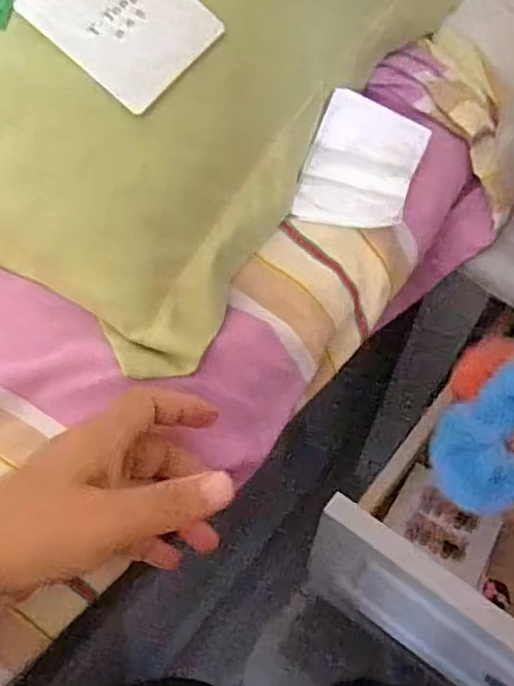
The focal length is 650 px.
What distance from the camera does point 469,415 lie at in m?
0.387

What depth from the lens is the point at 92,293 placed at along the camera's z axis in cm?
34.6

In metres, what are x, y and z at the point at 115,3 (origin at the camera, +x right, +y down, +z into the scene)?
(-0.073, -0.170, 0.364)

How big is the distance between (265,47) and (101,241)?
5.30 inches

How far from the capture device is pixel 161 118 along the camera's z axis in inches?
13.93

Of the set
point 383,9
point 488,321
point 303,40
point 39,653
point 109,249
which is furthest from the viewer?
point 488,321

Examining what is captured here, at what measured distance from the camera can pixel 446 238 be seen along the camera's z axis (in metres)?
0.466

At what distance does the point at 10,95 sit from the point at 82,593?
258mm

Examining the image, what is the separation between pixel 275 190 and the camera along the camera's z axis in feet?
1.270

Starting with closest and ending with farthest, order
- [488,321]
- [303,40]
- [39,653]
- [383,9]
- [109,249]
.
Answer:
[39,653]
[109,249]
[303,40]
[383,9]
[488,321]

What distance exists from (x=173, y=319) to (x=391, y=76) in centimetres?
23.1

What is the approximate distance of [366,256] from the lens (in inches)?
16.06

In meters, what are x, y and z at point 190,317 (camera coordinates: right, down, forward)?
(-0.036, -0.012, 0.356)

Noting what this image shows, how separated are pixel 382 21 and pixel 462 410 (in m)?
0.245

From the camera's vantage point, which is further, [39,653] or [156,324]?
[156,324]

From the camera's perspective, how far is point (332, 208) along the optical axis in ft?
1.326

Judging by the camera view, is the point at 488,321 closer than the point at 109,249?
No

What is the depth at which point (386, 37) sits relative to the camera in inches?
17.83

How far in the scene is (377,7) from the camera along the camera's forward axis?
43.3 cm

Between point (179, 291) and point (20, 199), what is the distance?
96 mm

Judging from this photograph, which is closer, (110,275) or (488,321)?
(110,275)

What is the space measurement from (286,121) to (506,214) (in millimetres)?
162

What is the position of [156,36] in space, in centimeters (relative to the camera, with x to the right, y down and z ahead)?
(-5.2, -15.2, 35.8)
